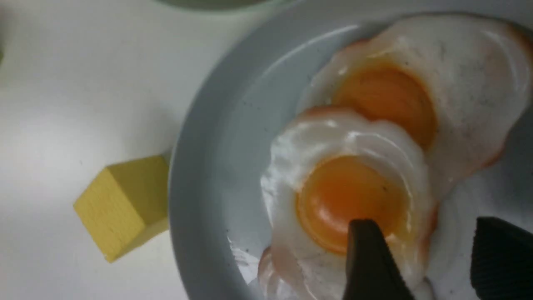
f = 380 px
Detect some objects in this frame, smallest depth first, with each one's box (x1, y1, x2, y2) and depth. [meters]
1. fried egg: [258, 15, 533, 300], 0.134 m
2. yellow cube: [74, 156, 169, 262], 0.171 m
3. gray plate: [169, 0, 533, 300], 0.188 m

